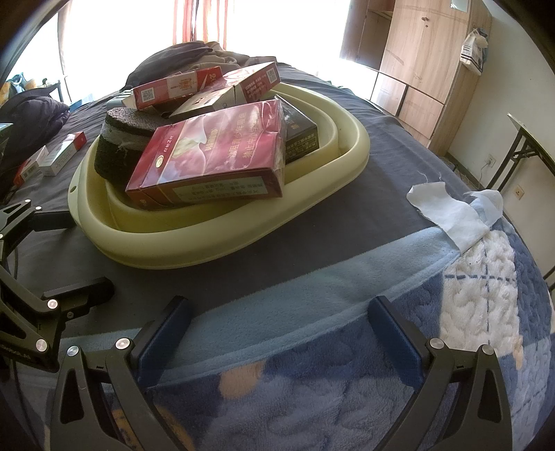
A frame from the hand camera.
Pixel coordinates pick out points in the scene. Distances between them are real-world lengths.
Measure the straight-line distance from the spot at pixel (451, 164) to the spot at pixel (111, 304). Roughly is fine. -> approx. 2154 millimeters
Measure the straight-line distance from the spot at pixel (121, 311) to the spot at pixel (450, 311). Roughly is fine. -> approx. 232 millimeters
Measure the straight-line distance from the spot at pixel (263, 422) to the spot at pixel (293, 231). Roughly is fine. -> approx. 127 millimeters
